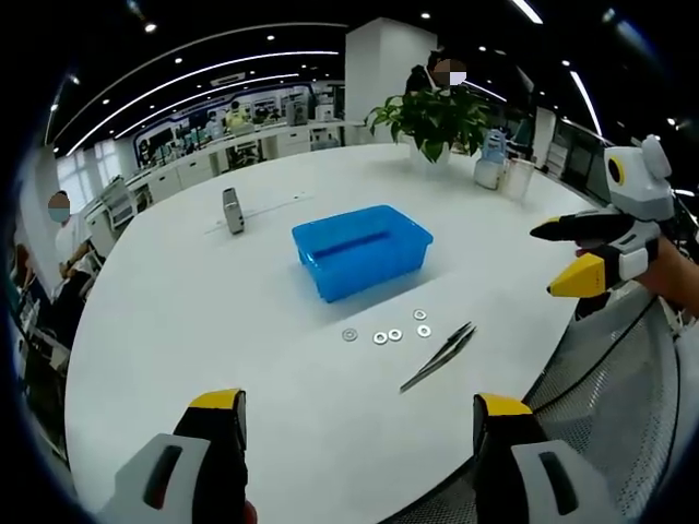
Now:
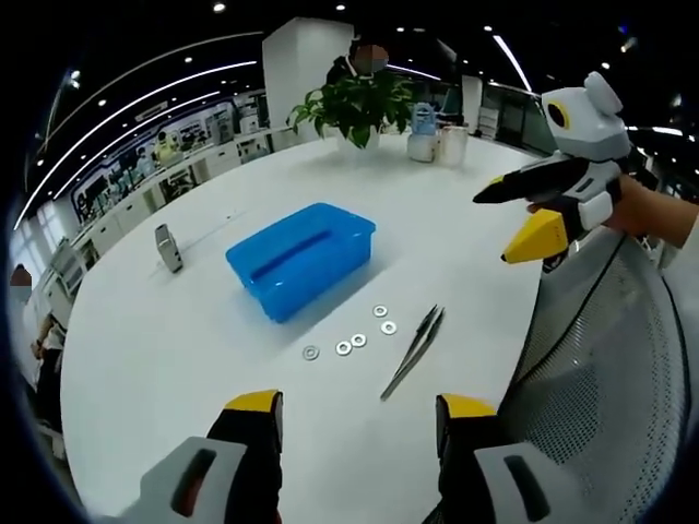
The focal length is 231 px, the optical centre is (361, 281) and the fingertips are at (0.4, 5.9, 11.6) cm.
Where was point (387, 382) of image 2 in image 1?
[410, 377]
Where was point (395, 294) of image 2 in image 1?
[438, 303]
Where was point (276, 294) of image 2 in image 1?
[332, 277]
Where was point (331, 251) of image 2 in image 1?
[388, 251]
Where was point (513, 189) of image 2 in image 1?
[566, 231]
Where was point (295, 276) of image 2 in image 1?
[352, 266]
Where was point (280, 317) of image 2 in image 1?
[330, 297]
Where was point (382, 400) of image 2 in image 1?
[401, 391]
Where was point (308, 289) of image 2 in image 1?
[361, 280]
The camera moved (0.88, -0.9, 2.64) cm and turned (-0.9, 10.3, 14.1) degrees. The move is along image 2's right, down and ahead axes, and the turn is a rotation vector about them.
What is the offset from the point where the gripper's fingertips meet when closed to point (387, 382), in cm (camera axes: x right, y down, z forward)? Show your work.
In image 1: (410, 377)
Lens distortion: small
With the camera's turn undone = (410, 377) rotated by (0.9, -10.3, -14.1) degrees = (389, 361)
Disparity in y = 361 - 382 = -21 px
Pixels from centre = 361 - 281 = 80 px
Depth = (focal length * move down - pixels from centre * move ahead) / disparity = (231 * (-0.9) - 80 * 2.64) / (-21) = (-207.9 - 211.2) / (-21) = -419.1 / (-21) = 20.0 cm
Right of the camera ≈ 2.4 cm
Down from the camera ≈ 9.5 cm
From the fingertips = (right, down, depth) - fingertips = (2.4, 9.5, 20.0) - (0.4, 5.9, 11.6) = (2.0, 3.6, 8.4) cm
Between the fingers? no
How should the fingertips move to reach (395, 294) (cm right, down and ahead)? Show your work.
In image 1: (438, 303)
Lens distortion: small
With the camera's turn undone = (438, 303) rotated by (0.9, -10.3, -14.1) degrees = (397, 285)
Disparity in y = 285 - 294 = -9 px, too small to triangulate
Depth by eye ≈ 26.9 cm
Right of the camera = (x - centre x) * depth / focal length = (395 - 361) * 26.9 / 231 = 4.0 cm
Down from the camera = (y - centre y) * depth / focal length = (294 - 281) * 26.9 / 231 = 1.5 cm
From the fingertips = (right, down, depth) - fingertips = (4.0, 1.5, 26.9) - (0.4, 5.9, 11.6) = (3.6, -4.4, 15.3) cm
Between the fingers? no
